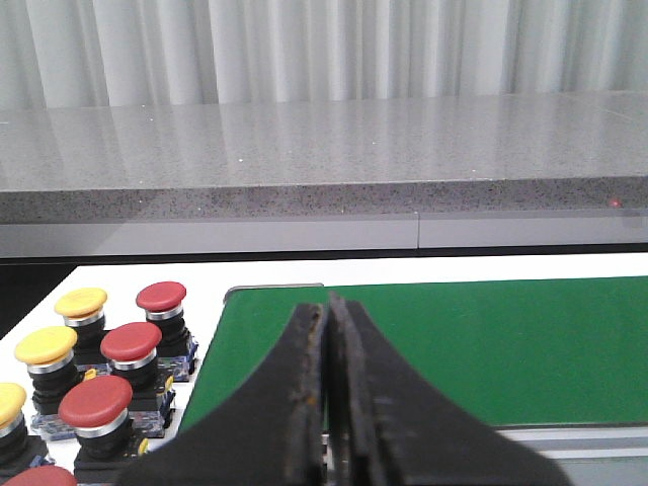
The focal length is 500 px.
Q: Distance from camera: which is greater, the green conveyor belt at (476, 345) or pixel (77, 183)? Format: JSON
A: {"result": "pixel (77, 183)"}
Q: Estimate the real-world distance between the green conveyor belt at (476, 345) and pixel (584, 261). Answer in cm. Format: JSON
A: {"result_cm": 31.7}
Q: Need the closer of pixel (584, 261) and pixel (466, 438) to the camera. Format: JSON
A: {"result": "pixel (466, 438)"}
Q: Which one is more distant from the lens: pixel (362, 205) or pixel (278, 315)? Format: JSON
A: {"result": "pixel (362, 205)"}
Q: How much is the distance from pixel (127, 208) to pixel (77, 183)? Answer in cm. Format: JSON
A: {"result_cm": 6.9}
